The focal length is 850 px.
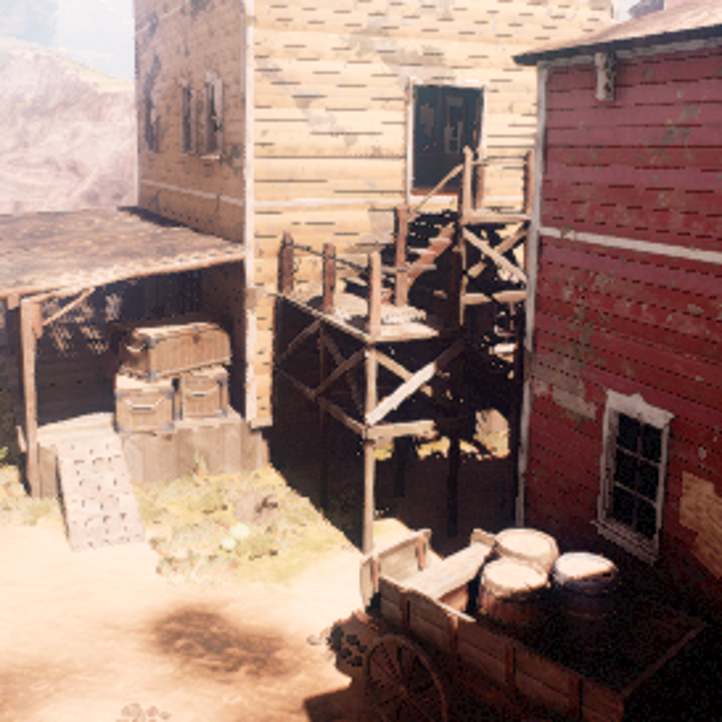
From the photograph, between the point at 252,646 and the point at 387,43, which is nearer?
the point at 252,646

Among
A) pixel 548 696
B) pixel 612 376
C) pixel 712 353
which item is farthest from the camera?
pixel 612 376

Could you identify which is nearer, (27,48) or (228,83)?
(228,83)

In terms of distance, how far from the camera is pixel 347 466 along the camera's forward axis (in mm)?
16340

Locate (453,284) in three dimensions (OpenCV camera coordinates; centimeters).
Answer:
(134, -118, 1249)

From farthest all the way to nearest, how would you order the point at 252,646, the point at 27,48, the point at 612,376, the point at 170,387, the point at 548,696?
the point at 27,48 → the point at 170,387 → the point at 252,646 → the point at 612,376 → the point at 548,696

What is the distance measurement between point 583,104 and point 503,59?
7395mm

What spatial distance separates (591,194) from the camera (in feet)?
31.6

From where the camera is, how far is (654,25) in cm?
872

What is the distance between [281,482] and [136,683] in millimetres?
5952

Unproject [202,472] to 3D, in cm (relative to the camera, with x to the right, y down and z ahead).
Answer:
(-290, 194, 1542)

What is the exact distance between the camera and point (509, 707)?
27.0ft

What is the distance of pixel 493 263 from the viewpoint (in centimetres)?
1634

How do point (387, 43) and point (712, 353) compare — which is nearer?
point (712, 353)

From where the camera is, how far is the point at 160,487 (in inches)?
589

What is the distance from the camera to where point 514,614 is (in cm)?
814

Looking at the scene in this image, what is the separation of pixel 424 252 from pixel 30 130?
51.5m

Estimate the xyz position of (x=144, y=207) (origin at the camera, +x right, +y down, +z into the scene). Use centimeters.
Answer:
(-611, -437, 2320)

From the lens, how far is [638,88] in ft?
28.9

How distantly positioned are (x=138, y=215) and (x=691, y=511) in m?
16.8

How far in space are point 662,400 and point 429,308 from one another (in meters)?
8.23

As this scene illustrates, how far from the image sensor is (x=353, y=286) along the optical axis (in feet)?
51.1

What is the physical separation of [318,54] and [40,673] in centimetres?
1065
